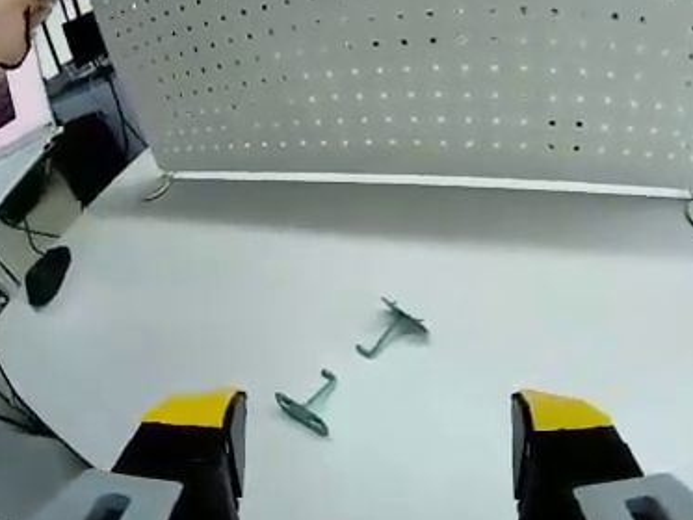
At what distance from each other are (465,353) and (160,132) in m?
0.47

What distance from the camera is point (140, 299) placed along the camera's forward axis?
37.1 centimetres

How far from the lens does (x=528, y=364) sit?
24.0cm

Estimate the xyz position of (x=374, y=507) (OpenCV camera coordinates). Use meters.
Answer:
(0.014, 0.149, 0.200)

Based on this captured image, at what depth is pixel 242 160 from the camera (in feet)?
1.53

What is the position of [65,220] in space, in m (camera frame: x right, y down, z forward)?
(-2.060, -0.217, 2.330)

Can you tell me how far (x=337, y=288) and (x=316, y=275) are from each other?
2.6 cm

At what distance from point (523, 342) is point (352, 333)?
0.411 ft

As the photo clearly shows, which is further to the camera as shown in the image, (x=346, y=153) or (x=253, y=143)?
(x=253, y=143)

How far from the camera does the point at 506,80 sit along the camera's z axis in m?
0.29

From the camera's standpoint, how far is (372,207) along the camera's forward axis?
0.39 metres

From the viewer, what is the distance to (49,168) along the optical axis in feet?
9.07

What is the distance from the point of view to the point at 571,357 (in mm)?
232

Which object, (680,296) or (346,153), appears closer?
(680,296)

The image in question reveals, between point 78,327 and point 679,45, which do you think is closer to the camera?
point 679,45

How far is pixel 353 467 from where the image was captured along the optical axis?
22.2cm

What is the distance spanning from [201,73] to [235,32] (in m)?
0.07

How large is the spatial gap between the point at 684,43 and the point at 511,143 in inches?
7.64

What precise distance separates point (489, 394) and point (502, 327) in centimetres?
5.4

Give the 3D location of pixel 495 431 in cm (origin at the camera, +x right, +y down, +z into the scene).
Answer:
(8.9, 10.9, 21.5)

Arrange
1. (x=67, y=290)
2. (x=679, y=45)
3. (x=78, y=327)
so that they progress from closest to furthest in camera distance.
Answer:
1. (x=679, y=45)
2. (x=78, y=327)
3. (x=67, y=290)

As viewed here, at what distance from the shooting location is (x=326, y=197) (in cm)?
42.1

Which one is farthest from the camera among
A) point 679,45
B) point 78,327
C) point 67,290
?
point 67,290
